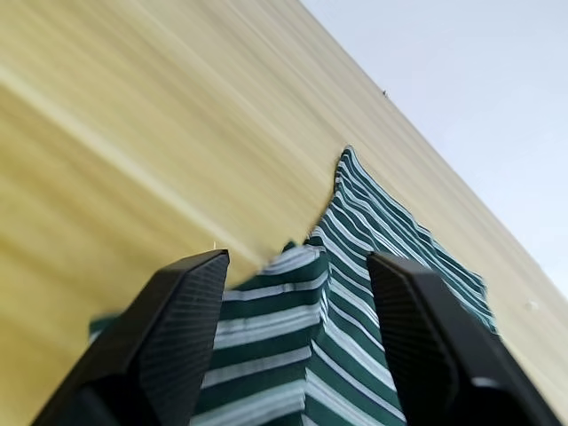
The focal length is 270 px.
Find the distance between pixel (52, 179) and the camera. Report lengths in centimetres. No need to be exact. 13 centimetres.
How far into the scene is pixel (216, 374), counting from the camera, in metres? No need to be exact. 0.13 metres.
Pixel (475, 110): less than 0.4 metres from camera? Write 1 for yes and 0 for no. 0
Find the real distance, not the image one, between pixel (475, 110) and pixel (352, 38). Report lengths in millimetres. 302 millimetres.
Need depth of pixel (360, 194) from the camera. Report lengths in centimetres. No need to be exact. 31 centimetres.
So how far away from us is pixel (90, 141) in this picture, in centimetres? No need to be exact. 15 centimetres.
